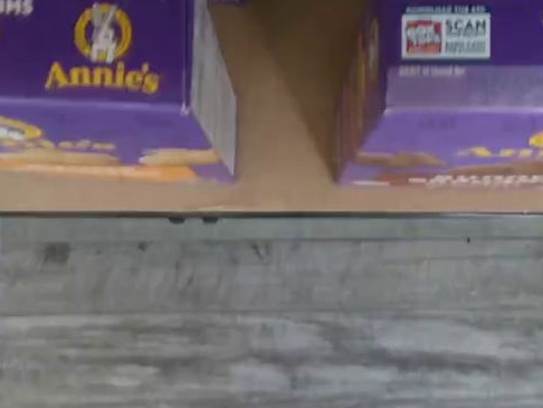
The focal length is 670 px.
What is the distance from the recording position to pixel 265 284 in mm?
451

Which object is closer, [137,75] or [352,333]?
[137,75]

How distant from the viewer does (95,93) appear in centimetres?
18.9

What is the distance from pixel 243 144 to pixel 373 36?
0.190 metres

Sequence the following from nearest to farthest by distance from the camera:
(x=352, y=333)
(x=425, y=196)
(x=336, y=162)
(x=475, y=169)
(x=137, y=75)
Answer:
1. (x=137, y=75)
2. (x=475, y=169)
3. (x=336, y=162)
4. (x=425, y=196)
5. (x=352, y=333)

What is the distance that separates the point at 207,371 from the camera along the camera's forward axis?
1.465 feet

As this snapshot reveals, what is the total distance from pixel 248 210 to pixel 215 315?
9.6 cm

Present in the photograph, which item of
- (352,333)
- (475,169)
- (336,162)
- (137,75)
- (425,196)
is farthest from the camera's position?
(352,333)

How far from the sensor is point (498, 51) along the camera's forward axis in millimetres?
187

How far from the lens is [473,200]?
38.4 centimetres

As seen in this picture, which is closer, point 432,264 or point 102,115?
point 102,115

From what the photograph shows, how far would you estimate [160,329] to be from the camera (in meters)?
0.449

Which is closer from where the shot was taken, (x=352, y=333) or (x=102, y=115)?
(x=102, y=115)

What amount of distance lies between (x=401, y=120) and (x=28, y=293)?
33.3cm

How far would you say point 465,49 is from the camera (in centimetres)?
18.7

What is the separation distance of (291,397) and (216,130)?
0.241 metres

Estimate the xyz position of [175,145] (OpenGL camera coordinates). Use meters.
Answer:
(-0.035, 0.021, -0.246)

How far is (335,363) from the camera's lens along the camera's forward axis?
1.462 ft

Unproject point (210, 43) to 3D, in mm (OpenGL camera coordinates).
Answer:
(-22, 57, -238)

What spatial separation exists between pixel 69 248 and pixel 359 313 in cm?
19.8

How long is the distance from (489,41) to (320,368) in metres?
0.302

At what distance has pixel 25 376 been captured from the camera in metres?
0.449

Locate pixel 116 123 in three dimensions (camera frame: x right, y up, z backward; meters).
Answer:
(-0.047, 0.025, -0.208)
